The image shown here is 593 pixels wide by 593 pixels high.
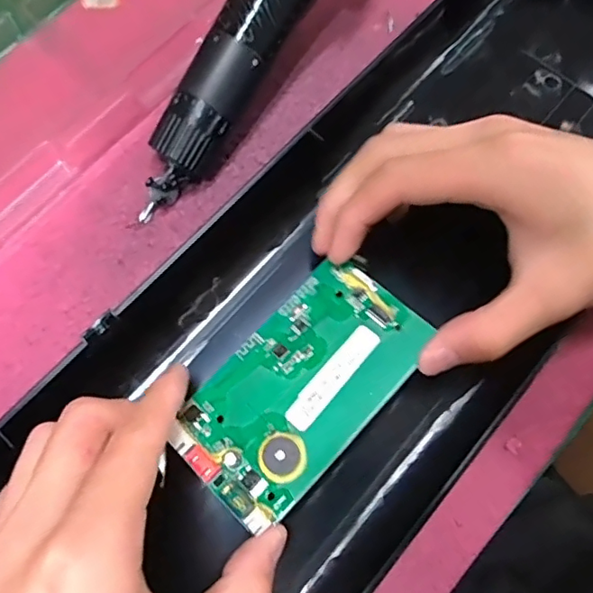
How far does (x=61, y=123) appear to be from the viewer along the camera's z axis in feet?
0.930

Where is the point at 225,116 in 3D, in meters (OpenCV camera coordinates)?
(-0.034, -0.085, 0.263)

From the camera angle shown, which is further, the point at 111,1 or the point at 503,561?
the point at 503,561

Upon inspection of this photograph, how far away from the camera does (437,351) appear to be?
0.217 meters

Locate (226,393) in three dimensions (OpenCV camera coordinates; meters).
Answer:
(-0.029, 0.040, 0.230)

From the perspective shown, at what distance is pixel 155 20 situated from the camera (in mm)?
305

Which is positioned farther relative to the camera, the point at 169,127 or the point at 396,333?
the point at 169,127

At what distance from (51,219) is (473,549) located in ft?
0.805

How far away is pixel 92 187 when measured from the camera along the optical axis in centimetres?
27.8

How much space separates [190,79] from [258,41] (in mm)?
36

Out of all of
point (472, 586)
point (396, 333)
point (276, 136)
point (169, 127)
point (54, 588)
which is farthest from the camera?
point (472, 586)

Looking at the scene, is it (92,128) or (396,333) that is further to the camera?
(92,128)

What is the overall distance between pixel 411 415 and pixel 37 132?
22.9 centimetres

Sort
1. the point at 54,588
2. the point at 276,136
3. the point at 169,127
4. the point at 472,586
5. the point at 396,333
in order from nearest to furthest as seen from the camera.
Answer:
the point at 54,588, the point at 396,333, the point at 169,127, the point at 276,136, the point at 472,586

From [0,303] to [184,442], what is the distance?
11.6cm

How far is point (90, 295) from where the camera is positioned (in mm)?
263

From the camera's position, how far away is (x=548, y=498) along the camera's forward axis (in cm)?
41.5

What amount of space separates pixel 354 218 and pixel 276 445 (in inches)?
3.74

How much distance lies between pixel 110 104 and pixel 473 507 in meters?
0.264

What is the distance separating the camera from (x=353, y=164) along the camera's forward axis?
23.3 cm

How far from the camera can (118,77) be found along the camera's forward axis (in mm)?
296

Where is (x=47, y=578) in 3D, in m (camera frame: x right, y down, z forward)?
(-0.066, 0.075, 0.147)

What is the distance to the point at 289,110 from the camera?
0.972 feet
